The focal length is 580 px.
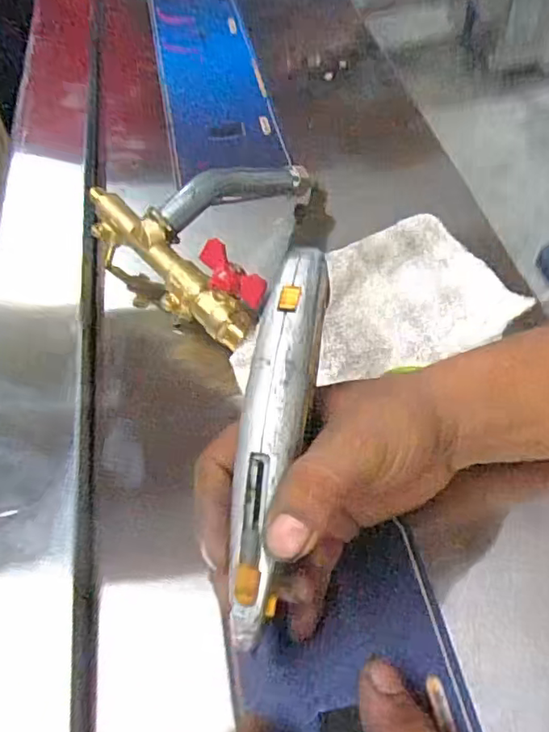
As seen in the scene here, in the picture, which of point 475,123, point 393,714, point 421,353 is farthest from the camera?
point 475,123

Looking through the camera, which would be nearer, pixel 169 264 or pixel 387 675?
pixel 387 675

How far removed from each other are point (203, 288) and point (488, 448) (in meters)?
0.182

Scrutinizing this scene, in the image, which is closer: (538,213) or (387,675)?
(387,675)

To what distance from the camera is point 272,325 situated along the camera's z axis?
9.28 inches

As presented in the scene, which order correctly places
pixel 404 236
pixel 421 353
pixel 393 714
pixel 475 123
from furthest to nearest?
pixel 475 123 > pixel 404 236 > pixel 421 353 > pixel 393 714

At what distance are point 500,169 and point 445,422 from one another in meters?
1.684

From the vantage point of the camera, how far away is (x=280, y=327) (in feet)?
0.766

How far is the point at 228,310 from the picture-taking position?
34.3cm

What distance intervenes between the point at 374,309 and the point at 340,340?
3.0cm

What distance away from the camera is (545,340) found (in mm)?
278

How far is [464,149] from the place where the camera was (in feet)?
5.462

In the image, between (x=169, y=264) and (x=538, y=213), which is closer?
(x=169, y=264)

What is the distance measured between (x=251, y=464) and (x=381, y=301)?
17.2 cm

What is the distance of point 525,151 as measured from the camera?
1700 millimetres

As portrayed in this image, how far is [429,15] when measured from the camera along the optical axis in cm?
214.8

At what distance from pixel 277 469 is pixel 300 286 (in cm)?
7.4

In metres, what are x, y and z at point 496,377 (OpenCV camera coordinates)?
(0.102, 0.005, 0.268)

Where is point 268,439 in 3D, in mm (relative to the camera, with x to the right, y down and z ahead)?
(-2, 28, 224)

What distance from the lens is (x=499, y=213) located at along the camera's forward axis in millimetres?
1754

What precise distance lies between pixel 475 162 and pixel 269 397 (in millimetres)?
1687

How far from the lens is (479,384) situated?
0.874 ft

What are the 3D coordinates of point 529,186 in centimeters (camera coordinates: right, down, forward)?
(75.9, -53.5, 174.0)
